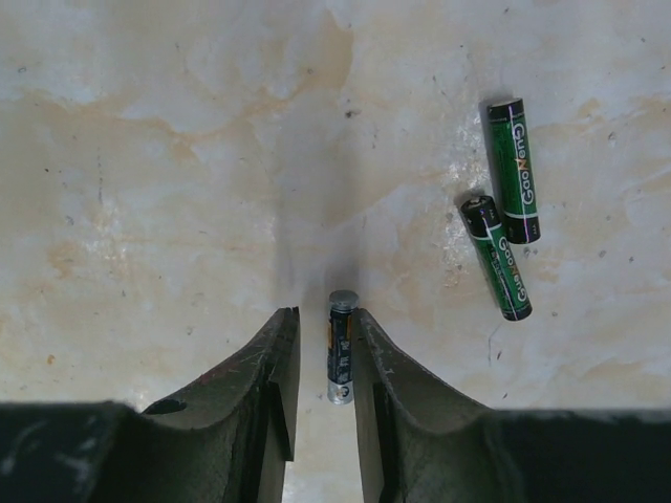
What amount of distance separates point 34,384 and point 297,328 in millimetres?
113

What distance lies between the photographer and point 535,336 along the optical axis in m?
0.16

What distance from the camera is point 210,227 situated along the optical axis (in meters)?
0.15

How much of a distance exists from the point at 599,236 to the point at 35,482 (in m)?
0.16

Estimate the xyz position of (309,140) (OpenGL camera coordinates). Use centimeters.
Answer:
(-0.8, 3.4, -13.9)

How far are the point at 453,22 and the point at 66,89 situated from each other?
11.6 cm

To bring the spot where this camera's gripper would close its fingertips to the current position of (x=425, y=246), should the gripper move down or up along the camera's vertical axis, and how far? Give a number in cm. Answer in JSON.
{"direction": "up", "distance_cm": 2.3}

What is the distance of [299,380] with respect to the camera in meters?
0.17

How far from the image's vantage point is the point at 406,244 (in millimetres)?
150

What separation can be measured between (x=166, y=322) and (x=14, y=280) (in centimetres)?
5.6

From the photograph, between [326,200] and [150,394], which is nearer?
[326,200]

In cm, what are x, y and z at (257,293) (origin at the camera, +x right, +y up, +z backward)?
(-2.7, -1.5, -15.9)

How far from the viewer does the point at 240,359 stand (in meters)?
0.10

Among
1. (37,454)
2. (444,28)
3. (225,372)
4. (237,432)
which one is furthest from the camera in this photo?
(444,28)

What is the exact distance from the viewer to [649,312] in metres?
0.16

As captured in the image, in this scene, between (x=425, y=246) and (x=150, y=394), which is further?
(x=150, y=394)

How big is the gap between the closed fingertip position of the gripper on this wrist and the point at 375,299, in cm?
2.1

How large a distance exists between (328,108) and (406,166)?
29 millimetres

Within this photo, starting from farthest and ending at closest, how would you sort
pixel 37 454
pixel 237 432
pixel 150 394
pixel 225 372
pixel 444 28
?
1. pixel 150 394
2. pixel 444 28
3. pixel 225 372
4. pixel 237 432
5. pixel 37 454

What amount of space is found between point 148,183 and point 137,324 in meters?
0.05

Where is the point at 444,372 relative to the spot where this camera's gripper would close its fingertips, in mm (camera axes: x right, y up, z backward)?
(45, -24, -19)

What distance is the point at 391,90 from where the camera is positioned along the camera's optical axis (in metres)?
0.13

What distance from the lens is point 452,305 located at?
6.22 inches

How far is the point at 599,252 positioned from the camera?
5.87 inches

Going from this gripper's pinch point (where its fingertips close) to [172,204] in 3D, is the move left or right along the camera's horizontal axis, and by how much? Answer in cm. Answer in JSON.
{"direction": "left", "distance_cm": 4.9}

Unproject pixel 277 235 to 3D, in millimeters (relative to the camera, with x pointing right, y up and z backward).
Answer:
(-19, 5, -151)
